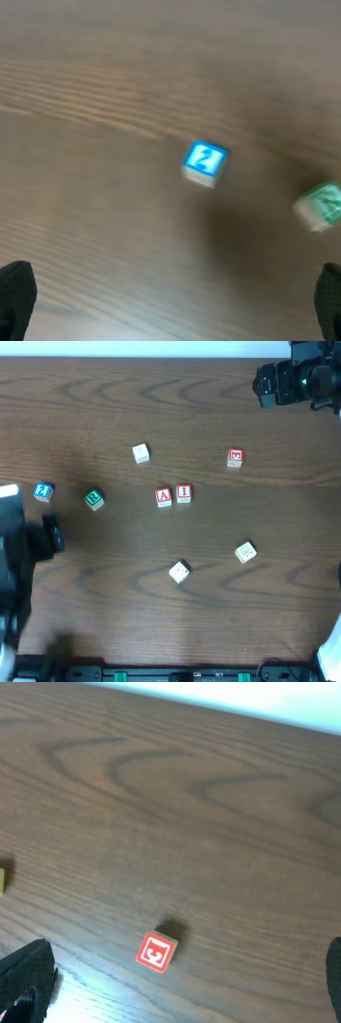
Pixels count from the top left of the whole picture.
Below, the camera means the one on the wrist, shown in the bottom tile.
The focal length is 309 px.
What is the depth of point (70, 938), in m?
0.34
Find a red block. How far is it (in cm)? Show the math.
Position in the image: (155, 952)
Edge pixels: (148, 968), (163, 936)
Apparent span = √((163 - 148)² + (968 - 936)²) = 35 px
True span ≈ 3.3 cm
Depth = focal length · true span / apparent span = 309 · 3.3 / 35 = 29.1 cm
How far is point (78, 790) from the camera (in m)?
0.37
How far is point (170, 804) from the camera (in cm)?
35.8
